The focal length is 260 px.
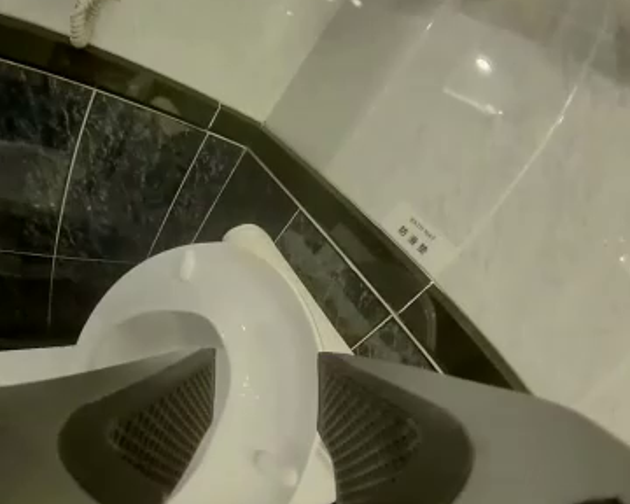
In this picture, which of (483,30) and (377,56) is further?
(377,56)

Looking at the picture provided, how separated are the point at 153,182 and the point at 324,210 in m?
0.367

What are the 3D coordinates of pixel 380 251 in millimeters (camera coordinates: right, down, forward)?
(92, 0, 372)

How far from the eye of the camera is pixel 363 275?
1.267 ft

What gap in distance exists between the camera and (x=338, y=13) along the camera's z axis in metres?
0.420

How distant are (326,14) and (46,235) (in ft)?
2.509

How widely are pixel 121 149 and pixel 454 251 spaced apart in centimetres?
56.5

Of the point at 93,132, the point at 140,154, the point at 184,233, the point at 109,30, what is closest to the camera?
the point at 109,30

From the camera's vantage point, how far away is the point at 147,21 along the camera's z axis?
0.259 m

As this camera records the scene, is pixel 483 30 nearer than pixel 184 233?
Yes

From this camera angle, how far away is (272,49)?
0.419m

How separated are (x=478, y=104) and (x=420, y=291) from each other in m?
0.254

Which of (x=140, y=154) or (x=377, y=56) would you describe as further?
(x=140, y=154)

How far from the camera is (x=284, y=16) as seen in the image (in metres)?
0.379

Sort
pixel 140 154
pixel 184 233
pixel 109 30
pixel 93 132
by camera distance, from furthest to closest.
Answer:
pixel 184 233
pixel 140 154
pixel 93 132
pixel 109 30

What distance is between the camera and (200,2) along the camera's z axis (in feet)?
0.930

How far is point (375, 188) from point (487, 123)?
0.174m

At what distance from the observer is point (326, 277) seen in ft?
1.384

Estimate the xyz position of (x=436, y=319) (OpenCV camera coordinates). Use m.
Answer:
(0.152, 0.085, 0.323)

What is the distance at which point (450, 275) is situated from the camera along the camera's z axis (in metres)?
0.318

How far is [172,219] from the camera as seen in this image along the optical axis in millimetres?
578

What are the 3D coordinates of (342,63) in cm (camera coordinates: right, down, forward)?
(6.1, -34.2, 41.6)

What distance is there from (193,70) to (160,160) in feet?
0.630
